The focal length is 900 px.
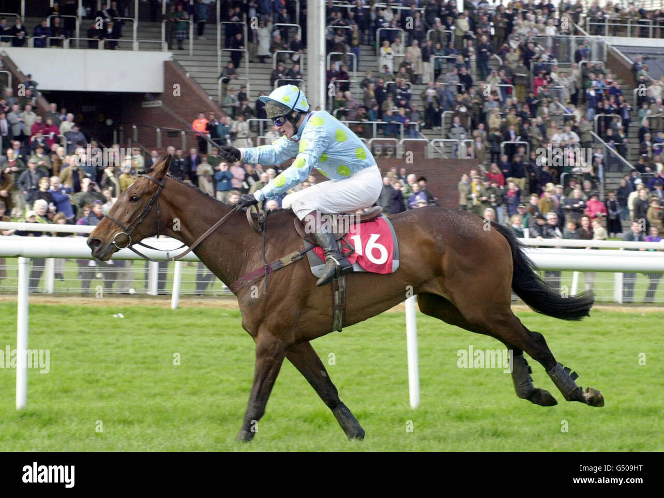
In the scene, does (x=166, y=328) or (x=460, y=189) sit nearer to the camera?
(x=166, y=328)

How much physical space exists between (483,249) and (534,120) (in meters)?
13.7

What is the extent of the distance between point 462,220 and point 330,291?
0.94 metres

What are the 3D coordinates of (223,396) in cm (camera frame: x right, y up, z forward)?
(-74, -100, 612)

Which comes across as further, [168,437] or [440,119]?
[440,119]

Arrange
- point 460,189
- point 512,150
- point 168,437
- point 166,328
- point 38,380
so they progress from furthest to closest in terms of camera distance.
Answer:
point 512,150 > point 460,189 > point 166,328 > point 38,380 > point 168,437

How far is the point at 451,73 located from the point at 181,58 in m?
5.69

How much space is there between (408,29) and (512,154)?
4.17 m

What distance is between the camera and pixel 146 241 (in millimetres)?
7759

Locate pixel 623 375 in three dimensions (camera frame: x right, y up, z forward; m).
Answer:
(2.24, -0.97, 6.92)

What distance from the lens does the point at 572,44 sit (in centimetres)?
2164

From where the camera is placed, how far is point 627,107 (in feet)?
67.6

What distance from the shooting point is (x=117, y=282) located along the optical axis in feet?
30.5

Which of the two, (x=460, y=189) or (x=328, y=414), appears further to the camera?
(x=460, y=189)

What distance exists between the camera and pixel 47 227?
8.52 metres

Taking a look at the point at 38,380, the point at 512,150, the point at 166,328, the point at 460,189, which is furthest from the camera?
the point at 512,150

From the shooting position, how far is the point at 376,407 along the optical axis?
19.2 feet

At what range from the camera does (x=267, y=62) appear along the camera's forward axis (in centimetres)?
1845

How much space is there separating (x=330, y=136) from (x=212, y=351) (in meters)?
2.80

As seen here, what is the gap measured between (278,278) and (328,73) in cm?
1337

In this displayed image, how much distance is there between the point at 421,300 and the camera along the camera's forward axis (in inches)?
221

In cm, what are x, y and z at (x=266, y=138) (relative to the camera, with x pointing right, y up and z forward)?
(-110, 186, 1522)

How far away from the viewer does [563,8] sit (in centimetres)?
2462
